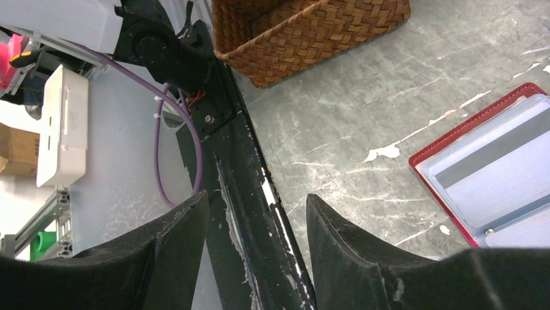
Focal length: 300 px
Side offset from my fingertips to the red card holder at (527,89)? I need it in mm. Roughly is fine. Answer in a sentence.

The lateral offset of the red card holder at (527,89) from the gripper fingertips is 202 mm right.

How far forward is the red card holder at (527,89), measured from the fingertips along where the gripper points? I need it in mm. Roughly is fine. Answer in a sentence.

Looking down the gripper's axis, the fingertips are behind the red card holder at (527,89) by 103 mm.

